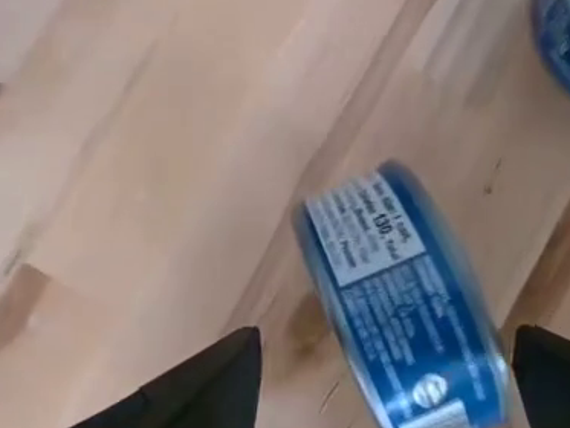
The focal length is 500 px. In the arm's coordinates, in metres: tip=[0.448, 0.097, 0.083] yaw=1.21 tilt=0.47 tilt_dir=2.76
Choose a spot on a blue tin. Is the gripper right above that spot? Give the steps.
Blue tin: at (404, 312)
Where the gripper would land: (394, 345)
Gap right in the picture: about 0.003 m
Gap up in the picture: about 0.007 m
Picture right, in the arm's axes = (cos(yaw), sin(yaw)) = (cos(1.21), sin(1.21)) = (0.353, 0.936)
Picture up, in the arm's axes = (-sin(yaw), cos(yaw)) = (-0.936, 0.353)
Move = gap right * picture right + gap up * picture up = 0.003 * (0.353, 0.936) + 0.007 * (-0.936, 0.353) = (-0.005, 0.005) m
Target = tip + move = (0.448, 0.097) + (-0.005, 0.005) = (0.443, 0.102) m
Length of the move = sqrt((-0.005)^2 + 0.005^2) = 0.007 m
Lined up (within 0.02 m)? 0.007 < 0.02, so yes
